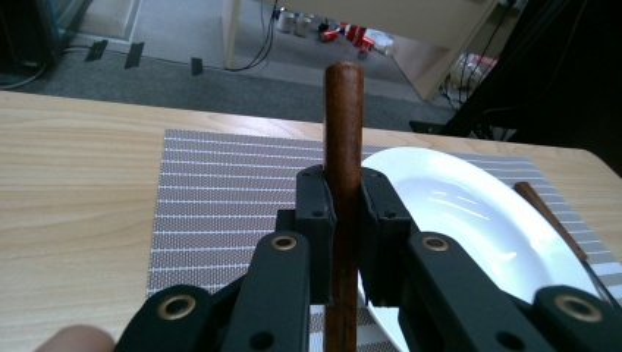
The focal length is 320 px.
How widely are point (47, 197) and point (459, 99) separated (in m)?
2.211

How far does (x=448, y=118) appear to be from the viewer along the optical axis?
6.160 ft

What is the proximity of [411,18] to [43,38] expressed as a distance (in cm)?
149.5

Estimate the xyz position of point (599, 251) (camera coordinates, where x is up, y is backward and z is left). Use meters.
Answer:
(-0.081, -0.339, -0.309)

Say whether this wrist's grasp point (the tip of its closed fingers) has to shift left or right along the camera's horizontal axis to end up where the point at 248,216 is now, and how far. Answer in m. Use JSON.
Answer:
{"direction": "left", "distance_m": 0.056}

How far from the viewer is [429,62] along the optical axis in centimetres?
189.0

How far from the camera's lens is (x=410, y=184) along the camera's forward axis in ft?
0.913

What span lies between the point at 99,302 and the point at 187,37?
172.7 centimetres

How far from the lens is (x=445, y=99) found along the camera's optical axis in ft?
6.674

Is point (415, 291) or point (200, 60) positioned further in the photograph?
point (200, 60)

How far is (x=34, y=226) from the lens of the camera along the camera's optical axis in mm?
187

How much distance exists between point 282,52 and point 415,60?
844 mm

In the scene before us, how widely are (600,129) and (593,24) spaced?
359 millimetres

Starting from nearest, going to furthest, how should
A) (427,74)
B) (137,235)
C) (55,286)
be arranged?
(55,286), (137,235), (427,74)

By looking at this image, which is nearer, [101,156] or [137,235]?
[137,235]

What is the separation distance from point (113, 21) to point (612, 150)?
2.108 m

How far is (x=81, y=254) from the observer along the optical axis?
0.185m

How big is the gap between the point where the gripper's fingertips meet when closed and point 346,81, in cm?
4.3

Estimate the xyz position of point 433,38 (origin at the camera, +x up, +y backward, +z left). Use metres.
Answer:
(0.711, -1.635, -0.632)

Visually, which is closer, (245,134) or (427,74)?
(245,134)

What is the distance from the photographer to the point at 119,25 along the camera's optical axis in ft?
4.952

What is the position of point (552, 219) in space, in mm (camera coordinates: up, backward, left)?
(-45, -333, -255)

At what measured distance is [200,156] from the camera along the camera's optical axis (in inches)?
10.26

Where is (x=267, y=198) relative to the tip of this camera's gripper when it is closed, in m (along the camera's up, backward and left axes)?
(-0.010, -0.139, 0.044)

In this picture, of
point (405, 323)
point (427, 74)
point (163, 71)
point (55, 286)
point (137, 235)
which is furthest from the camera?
point (427, 74)

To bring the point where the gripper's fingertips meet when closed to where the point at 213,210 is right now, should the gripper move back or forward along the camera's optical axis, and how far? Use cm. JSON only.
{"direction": "forward", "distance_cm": 11.7}

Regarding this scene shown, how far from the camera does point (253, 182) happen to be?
0.259m
